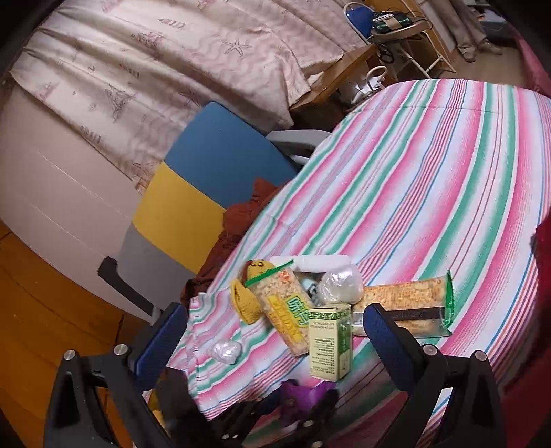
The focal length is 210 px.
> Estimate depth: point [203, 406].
284 mm
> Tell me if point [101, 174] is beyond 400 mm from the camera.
yes
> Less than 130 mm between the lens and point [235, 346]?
no
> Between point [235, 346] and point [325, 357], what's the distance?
189 mm
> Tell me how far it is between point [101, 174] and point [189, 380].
1247 mm
